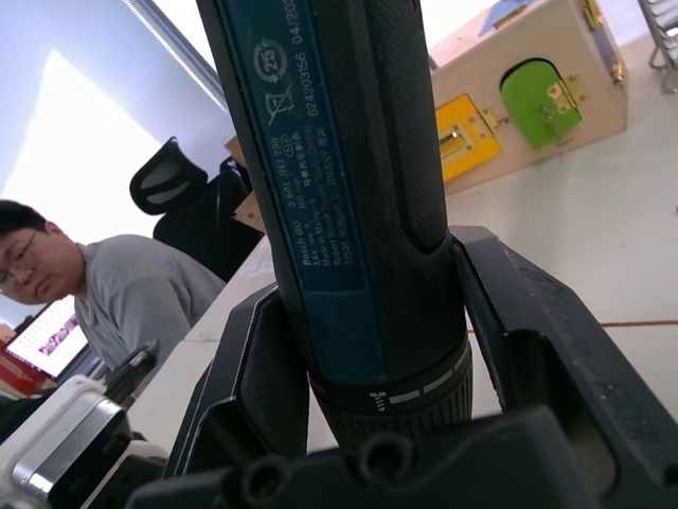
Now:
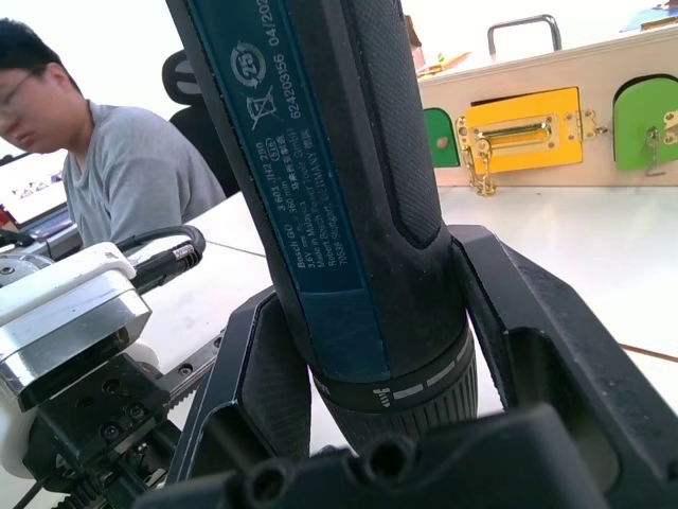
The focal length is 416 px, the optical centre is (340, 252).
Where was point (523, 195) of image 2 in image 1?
[466, 198]
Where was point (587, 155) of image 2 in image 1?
[503, 144]
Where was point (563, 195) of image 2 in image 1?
[499, 186]
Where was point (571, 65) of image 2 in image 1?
[452, 77]
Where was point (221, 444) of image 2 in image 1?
on the gripper
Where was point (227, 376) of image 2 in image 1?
on the gripper
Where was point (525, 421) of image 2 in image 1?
on the gripper
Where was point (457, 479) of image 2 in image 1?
on the gripper
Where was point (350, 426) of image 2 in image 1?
on the gripper
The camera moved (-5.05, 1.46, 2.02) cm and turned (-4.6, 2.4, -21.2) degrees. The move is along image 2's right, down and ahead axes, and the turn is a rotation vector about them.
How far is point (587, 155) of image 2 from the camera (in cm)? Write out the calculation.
Same point in image 1: (503, 144)
Lens distortion: small
Without the rotation = (503, 144) rotated by (4.6, -2.4, 21.2) degrees = (520, 174)
Shift in x = 520 − 587 = -67 px
Pixels from centre = 520 − 340 = 180 px
Depth = (focal length × move right − pixels from centre × move ahead) / shift = (416 × (-5.05) − 180 × 2.02) / (-67) = (-2100.8 − 363.6) / (-67) = -2464.4 / (-67) = 36.8 cm
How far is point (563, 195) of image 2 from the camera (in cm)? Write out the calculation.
Same point in image 1: (499, 186)
Lens distortion: small
Without the rotation = (499, 186) rotated by (4.6, -2.4, 21.2) degrees = (500, 212)
Shift in x = 500 − 563 = -63 px
Pixels from centre = 500 − 340 = 160 px
Depth = (focal length × move right − pixels from centre × move ahead) / shift = (416 × (-5.05) − 160 × 2.02) / (-63) = (-2100.8 − 323.2) / (-63) = -2424 / (-63) = 38.5 cm
